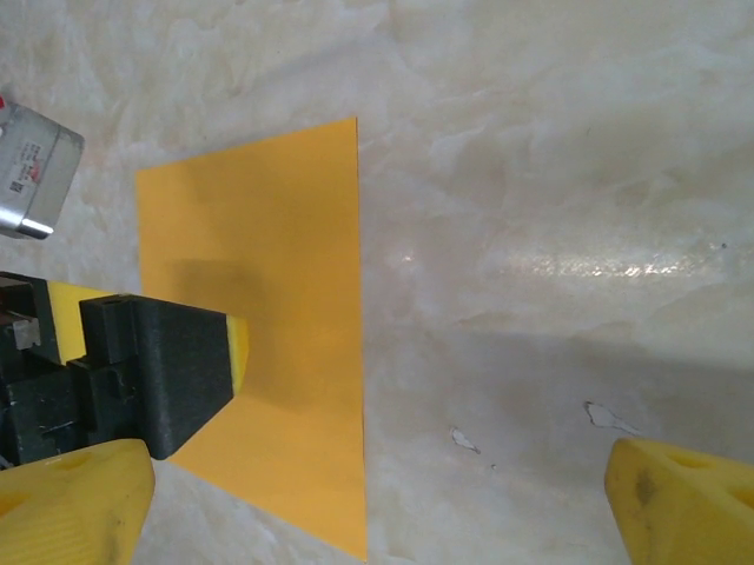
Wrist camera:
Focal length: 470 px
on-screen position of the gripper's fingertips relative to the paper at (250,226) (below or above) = below
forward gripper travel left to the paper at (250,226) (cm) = 16
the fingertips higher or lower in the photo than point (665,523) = higher
